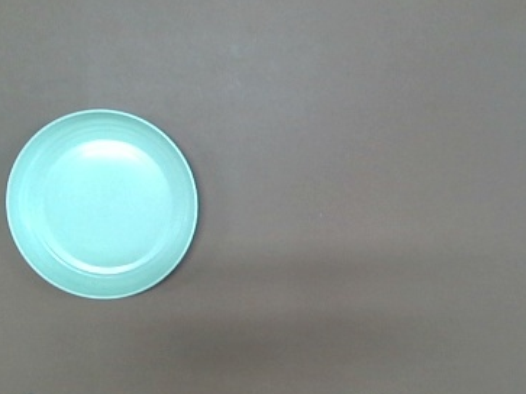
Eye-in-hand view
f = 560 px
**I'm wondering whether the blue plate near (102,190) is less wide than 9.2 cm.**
nope

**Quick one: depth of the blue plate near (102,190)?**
I'd estimate 60.3 cm.

